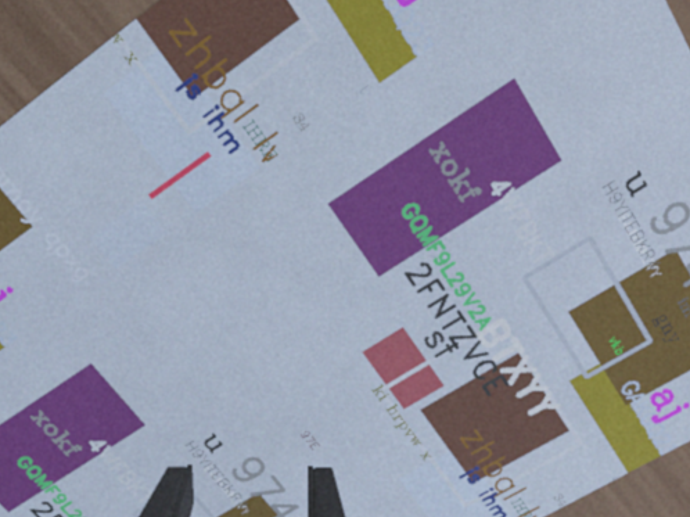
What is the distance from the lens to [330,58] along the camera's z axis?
190 mm

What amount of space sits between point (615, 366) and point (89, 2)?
19.4cm

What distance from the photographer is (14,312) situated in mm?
209

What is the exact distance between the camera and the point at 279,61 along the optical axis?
189 millimetres

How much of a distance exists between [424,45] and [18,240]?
13.5 cm

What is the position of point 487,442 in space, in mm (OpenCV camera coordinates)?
(48, 63, 229)

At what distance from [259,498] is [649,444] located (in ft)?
0.442

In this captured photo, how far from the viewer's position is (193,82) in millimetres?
190

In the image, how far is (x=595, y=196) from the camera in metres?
0.205

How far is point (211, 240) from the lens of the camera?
205 mm

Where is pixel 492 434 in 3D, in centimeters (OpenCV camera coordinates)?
(5.0, 6.0, 22.8)

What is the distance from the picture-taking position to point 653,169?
203mm

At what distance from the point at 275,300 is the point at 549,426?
0.102 m

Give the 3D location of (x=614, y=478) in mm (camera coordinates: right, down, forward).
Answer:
(93, 76, 235)

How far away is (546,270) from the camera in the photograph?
0.693 ft

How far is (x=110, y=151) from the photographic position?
0.195 meters
